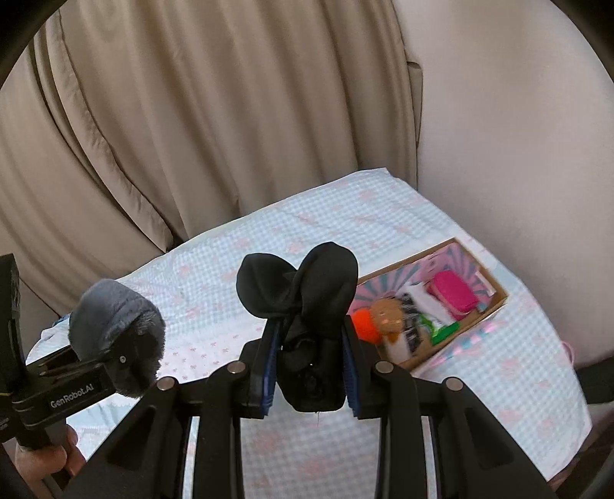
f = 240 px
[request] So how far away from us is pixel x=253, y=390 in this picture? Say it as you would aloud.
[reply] seven centimetres
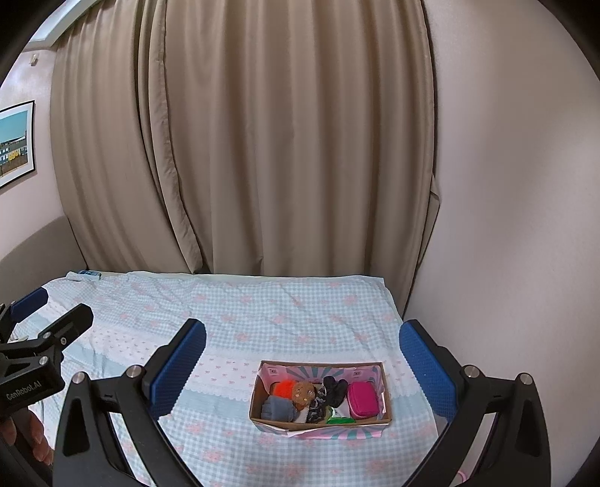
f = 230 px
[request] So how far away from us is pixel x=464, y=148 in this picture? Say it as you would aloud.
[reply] fifty-one centimetres
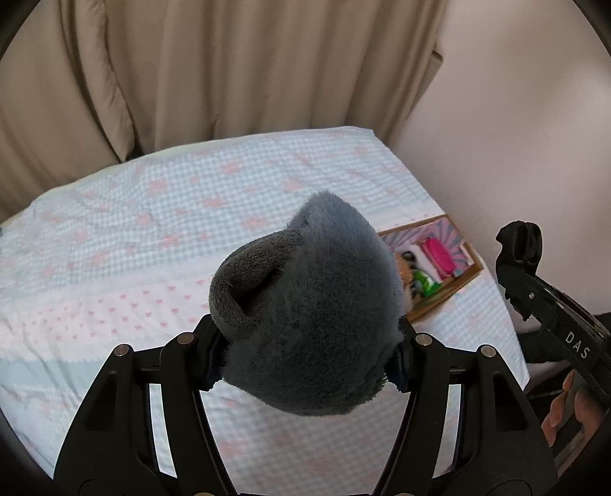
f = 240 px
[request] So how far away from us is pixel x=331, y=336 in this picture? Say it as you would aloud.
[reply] seven centimetres
